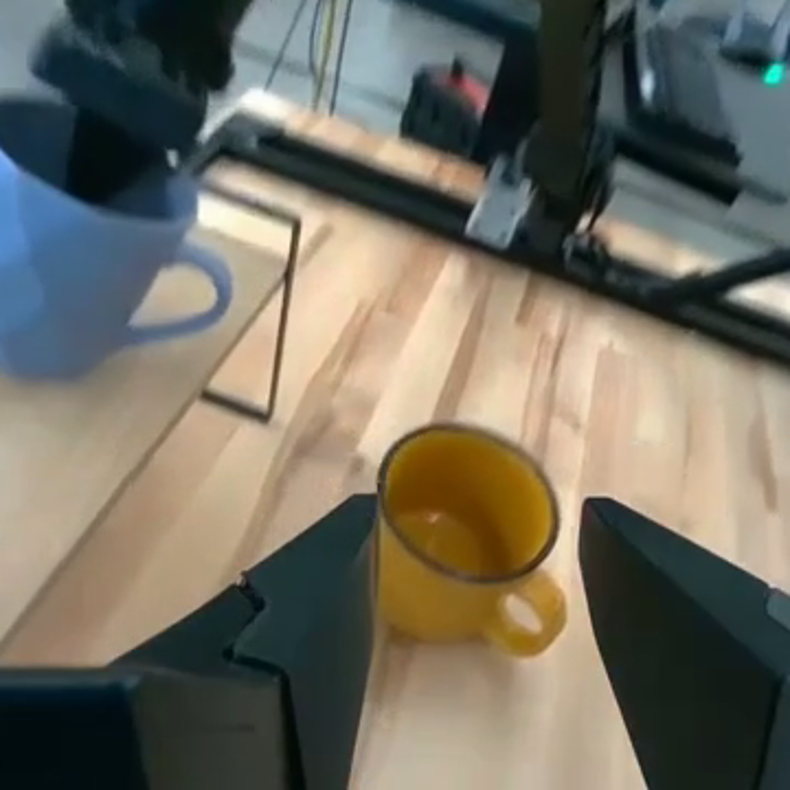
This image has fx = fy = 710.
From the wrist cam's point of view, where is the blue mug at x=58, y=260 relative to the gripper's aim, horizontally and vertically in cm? left 14.7 cm, then up 1.5 cm
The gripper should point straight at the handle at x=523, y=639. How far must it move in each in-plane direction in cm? right 5.4 cm, then down 23.5 cm
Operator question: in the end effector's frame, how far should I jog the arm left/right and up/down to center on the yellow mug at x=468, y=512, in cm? right 2.4 cm, then down 19.3 cm
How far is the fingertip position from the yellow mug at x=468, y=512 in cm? 40.7 cm
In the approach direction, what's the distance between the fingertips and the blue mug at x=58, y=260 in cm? 17.2 cm
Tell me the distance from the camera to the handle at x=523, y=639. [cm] 44.3 cm
